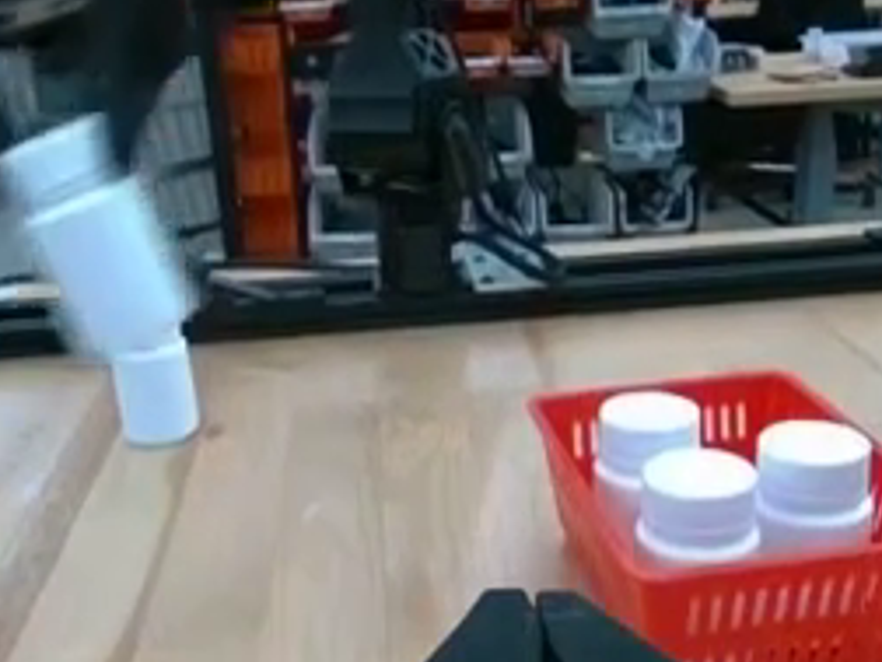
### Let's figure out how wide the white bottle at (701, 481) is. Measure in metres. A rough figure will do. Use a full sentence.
The true width of the white bottle at (701, 481) is 0.03 m.

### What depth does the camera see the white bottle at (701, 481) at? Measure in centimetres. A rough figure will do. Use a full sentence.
The camera is separated from the white bottle at (701, 481) by 36 cm.

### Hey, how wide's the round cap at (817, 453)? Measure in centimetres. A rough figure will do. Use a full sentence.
The breadth of the round cap at (817, 453) is about 3 cm.

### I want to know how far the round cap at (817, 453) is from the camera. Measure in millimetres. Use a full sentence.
The depth of the round cap at (817, 453) is 364 mm.

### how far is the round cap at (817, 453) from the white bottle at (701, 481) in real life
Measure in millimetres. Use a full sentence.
A straight line from the white bottle at (701, 481) to the round cap at (817, 453) would be 41 mm long.

